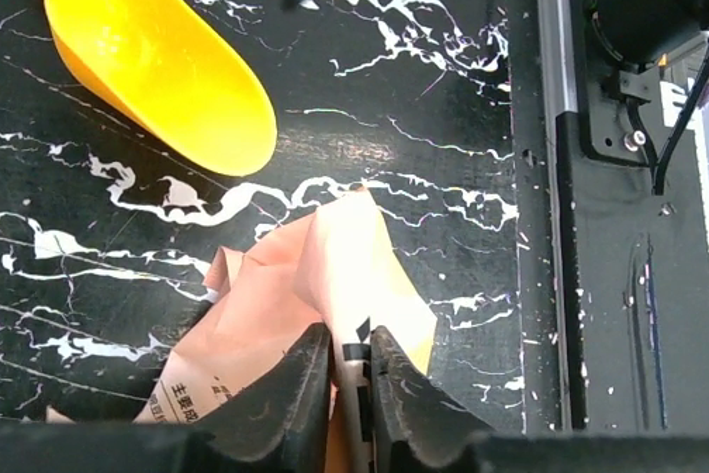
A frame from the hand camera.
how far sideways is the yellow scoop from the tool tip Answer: Probably 10.7 centimetres to the left.
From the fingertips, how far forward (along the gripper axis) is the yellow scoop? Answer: 16.9 centimetres more.
